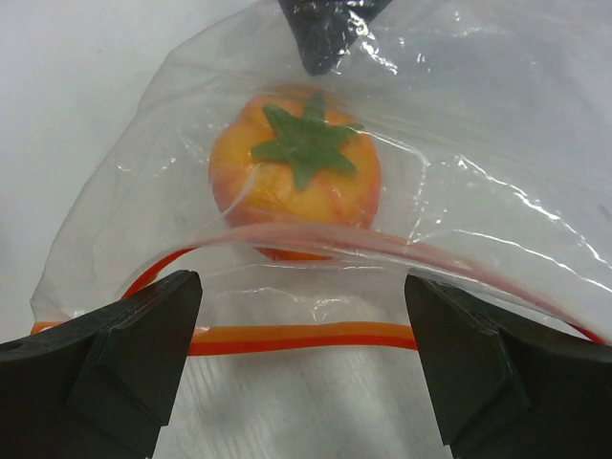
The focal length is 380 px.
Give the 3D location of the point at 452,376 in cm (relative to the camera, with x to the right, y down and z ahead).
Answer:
(4.2, 4.2, 10.5)

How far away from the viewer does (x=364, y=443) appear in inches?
6.63

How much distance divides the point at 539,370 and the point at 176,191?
0.194 meters

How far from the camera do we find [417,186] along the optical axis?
0.209 meters

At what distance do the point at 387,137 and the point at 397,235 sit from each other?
0.200 ft

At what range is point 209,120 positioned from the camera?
0.750 feet

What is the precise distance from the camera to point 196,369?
0.604ft

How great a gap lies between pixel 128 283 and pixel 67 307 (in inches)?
1.38

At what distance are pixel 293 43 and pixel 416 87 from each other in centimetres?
8.6

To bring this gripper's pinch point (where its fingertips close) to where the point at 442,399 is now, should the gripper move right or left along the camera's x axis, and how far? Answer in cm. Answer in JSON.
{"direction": "right", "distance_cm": 4.5}

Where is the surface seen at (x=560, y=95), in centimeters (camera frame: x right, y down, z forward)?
(15.3, -7.9, 22.2)

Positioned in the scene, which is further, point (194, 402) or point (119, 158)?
point (119, 158)

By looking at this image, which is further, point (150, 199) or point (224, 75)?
point (224, 75)

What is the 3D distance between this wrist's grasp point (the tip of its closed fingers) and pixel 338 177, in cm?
5.0

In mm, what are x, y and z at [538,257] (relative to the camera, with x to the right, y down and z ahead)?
(120, 15, 191)

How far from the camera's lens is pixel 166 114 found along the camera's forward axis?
0.234 metres

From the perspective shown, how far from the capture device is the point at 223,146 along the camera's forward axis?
0.179 m

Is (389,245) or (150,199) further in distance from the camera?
(150,199)

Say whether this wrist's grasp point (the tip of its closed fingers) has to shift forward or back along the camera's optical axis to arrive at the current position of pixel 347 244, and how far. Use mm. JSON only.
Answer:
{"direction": "forward", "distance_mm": 33}

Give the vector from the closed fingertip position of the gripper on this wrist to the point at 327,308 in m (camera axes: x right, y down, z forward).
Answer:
(0.015, 0.022, 0.041)

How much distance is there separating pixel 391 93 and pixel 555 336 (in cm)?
18.3

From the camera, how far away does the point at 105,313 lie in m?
0.097

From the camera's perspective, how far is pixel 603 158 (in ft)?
0.678

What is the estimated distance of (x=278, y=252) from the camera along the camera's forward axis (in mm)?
187

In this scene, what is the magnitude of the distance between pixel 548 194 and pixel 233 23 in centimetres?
22.6

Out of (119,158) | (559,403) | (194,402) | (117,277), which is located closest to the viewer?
(559,403)

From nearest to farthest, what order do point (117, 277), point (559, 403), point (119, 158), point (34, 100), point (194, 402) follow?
point (559, 403) < point (194, 402) < point (117, 277) < point (119, 158) < point (34, 100)
